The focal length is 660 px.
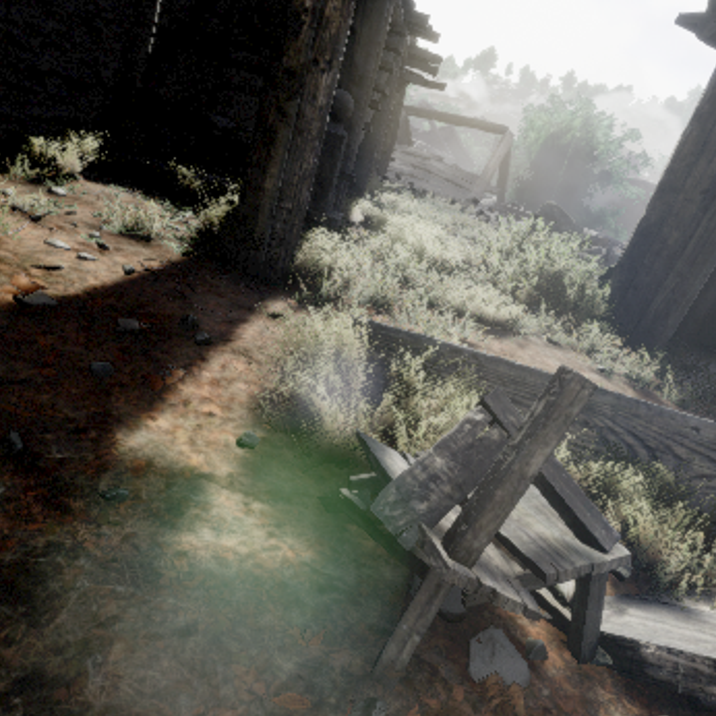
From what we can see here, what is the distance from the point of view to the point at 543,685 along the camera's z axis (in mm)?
1632

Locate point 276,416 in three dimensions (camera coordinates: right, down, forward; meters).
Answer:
(-0.28, 0.19, 2.34)

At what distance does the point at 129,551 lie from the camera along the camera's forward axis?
1.63 m

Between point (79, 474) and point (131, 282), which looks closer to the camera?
point (79, 474)

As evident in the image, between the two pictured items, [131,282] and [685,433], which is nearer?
[685,433]

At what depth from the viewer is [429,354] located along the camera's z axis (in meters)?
2.83

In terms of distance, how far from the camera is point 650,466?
2.62 metres

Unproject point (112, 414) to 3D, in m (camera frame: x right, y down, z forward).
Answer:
(-0.77, 0.17, 2.15)

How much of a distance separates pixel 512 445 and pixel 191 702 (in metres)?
0.80

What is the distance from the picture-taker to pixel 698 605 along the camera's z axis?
2.06 metres

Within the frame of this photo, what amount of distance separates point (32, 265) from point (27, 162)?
215 centimetres

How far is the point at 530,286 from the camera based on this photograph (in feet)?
18.8

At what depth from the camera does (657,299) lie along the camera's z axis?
544 centimetres

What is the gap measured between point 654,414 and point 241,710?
1.99 metres

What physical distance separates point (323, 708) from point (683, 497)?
1718 millimetres

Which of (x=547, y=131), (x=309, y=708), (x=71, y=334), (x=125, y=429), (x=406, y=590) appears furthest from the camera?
(x=547, y=131)

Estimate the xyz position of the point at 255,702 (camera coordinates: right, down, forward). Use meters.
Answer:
(-0.20, 0.67, 1.38)

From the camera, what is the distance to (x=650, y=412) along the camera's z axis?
2673 mm

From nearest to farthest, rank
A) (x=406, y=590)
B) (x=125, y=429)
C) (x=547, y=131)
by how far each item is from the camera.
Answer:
(x=406, y=590) < (x=125, y=429) < (x=547, y=131)

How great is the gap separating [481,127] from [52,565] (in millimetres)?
28008

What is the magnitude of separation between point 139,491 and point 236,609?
47cm

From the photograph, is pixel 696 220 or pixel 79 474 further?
pixel 696 220

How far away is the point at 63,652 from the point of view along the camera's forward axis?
1.36 m
